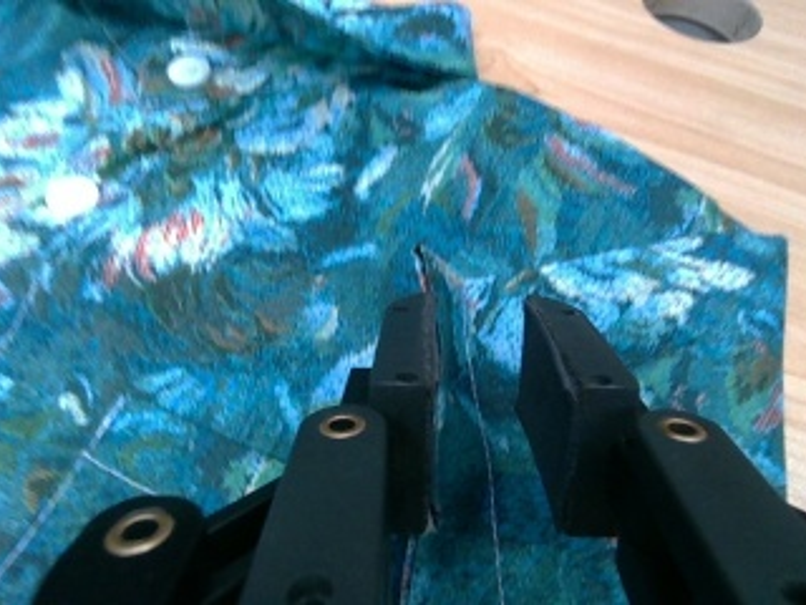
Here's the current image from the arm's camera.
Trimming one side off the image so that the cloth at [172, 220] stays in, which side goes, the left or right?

right

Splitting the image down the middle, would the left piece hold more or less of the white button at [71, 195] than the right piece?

more

